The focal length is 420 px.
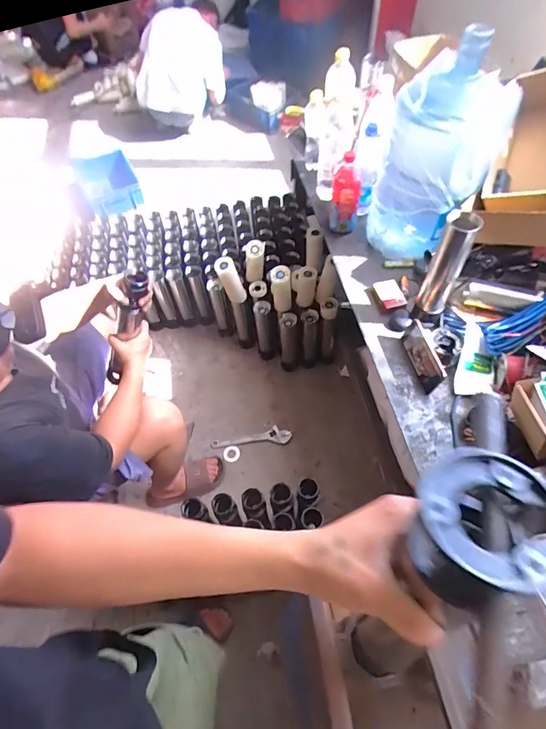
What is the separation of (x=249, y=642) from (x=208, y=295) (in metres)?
1.212

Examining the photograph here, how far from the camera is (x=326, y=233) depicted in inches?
51.17

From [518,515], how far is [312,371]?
1.061m

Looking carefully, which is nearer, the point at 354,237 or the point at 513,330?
the point at 513,330

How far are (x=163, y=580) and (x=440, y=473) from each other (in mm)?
226

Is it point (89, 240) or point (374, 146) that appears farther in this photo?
point (89, 240)

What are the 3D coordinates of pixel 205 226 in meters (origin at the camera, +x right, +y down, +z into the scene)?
(-0.295, -0.604, 1.831)

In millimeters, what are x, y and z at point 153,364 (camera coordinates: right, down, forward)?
(-489, -1, 1719)

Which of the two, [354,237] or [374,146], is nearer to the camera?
[374,146]

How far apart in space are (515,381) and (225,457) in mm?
1024

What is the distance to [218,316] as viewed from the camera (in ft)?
5.829

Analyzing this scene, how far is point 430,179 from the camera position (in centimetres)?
102.5

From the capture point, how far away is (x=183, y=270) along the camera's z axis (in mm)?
1693

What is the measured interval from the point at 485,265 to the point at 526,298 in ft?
0.411

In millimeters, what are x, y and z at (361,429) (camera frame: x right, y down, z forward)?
(328, 240, 1555)

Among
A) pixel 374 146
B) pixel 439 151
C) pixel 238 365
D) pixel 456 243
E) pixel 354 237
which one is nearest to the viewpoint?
pixel 456 243

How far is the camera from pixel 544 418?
0.769 meters

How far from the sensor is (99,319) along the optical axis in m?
1.270

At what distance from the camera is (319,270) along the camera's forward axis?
150.8 cm

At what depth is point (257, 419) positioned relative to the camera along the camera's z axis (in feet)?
5.278

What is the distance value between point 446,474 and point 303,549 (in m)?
0.130

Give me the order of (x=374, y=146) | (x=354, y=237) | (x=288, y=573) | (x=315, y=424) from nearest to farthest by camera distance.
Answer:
1. (x=288, y=573)
2. (x=374, y=146)
3. (x=354, y=237)
4. (x=315, y=424)

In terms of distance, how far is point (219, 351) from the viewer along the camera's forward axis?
182.4 centimetres
